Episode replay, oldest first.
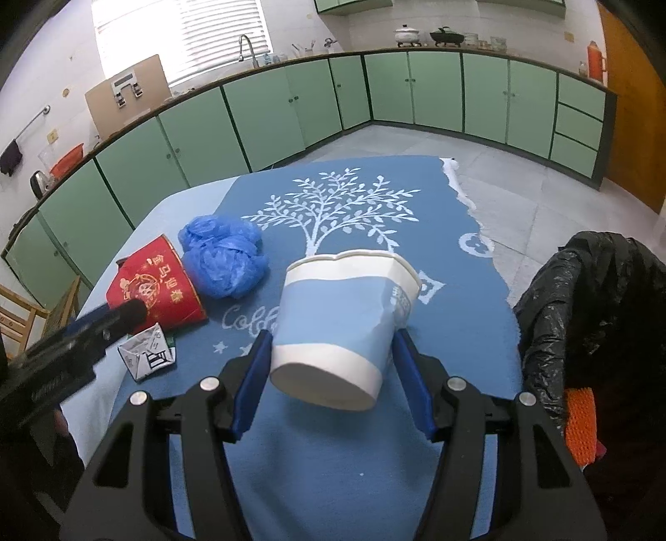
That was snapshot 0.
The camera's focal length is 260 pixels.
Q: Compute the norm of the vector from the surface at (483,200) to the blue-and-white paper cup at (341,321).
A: 1256 millimeters
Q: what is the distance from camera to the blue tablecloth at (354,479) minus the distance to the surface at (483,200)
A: -958 millimeters
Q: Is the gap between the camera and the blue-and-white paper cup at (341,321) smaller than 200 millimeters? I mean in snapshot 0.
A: yes
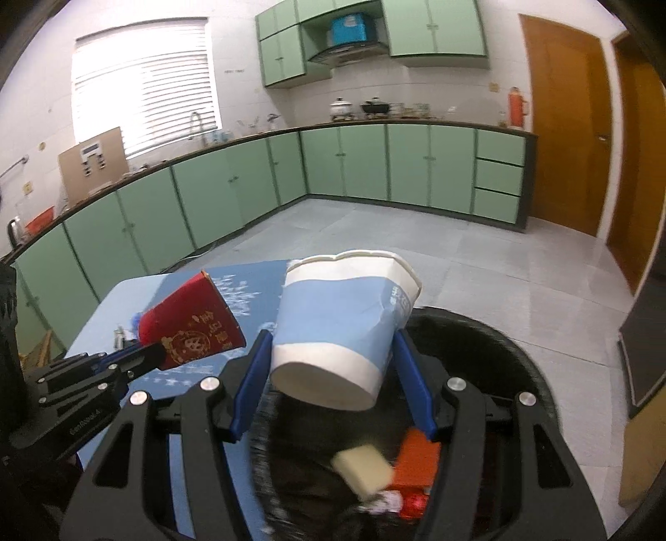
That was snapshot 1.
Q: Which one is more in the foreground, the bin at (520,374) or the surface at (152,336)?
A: the surface at (152,336)
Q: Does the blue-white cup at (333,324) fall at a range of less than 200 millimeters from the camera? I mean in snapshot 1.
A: yes
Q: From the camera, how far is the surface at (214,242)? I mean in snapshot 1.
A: 1852 millimeters
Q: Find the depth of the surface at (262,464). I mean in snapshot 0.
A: 113 millimeters
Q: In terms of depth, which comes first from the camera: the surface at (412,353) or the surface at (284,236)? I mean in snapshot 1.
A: the surface at (412,353)
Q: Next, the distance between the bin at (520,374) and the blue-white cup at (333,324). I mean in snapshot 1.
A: 274 millimeters
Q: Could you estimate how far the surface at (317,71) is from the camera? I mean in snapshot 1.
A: 2007 millimeters
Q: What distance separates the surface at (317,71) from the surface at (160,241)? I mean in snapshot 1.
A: 2182 millimeters
